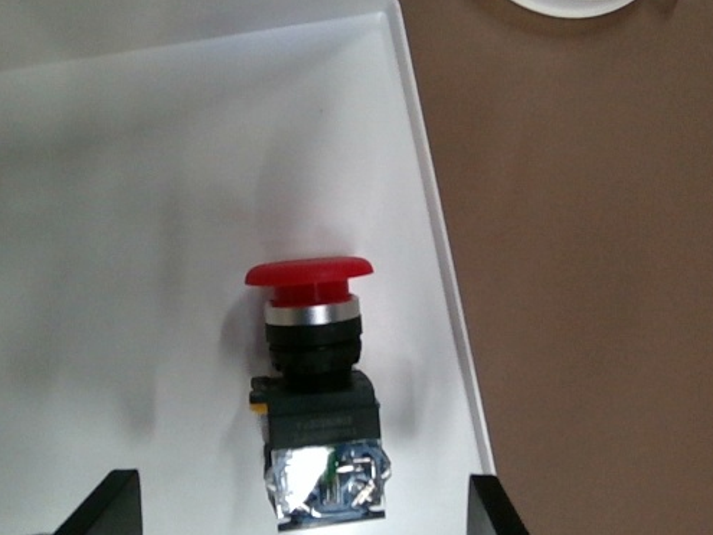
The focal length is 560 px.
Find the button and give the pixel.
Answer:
(311, 395)

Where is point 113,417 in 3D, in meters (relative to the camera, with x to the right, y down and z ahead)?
(-0.079, 0.049, 0.177)

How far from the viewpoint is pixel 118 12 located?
15.7 cm

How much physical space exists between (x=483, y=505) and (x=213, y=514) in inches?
3.77

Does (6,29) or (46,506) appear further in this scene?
(46,506)

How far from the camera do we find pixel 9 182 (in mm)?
174

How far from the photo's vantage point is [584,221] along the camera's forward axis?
0.353m

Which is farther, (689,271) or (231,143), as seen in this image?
(689,271)

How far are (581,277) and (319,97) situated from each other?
23.3 centimetres

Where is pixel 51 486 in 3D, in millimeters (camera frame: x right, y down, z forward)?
(-98, 70, 173)

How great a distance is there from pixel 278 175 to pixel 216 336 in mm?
57

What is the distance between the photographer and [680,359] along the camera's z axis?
35.9cm

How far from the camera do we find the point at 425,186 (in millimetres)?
192

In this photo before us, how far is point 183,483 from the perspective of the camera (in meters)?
0.179

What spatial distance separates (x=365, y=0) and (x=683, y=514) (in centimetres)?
36.7

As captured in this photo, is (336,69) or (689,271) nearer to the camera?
(336,69)

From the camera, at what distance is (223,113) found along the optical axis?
0.184 m

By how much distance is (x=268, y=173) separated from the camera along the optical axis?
18.5 centimetres
